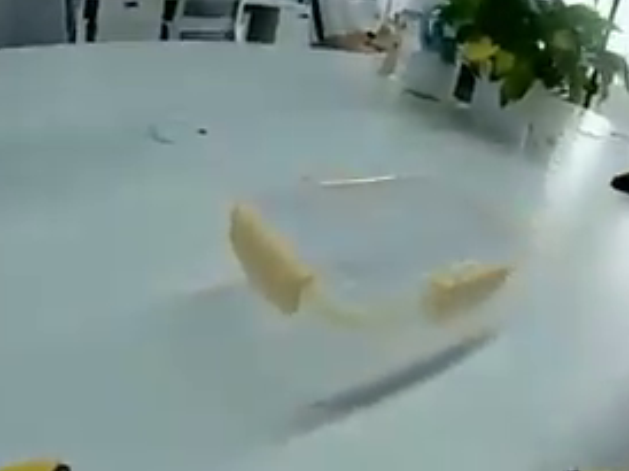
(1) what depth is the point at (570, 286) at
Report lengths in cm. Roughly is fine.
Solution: Approx. 40 centimeters.
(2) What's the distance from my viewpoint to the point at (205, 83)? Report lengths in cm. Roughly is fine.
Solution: Approx. 73 centimeters.
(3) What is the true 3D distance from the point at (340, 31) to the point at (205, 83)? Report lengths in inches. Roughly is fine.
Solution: Approx. 59 inches.
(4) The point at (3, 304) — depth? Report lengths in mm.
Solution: Approx. 246 millimeters.
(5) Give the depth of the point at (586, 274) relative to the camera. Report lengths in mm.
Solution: Approx. 431 millimeters.
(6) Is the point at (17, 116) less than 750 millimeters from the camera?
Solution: Yes.
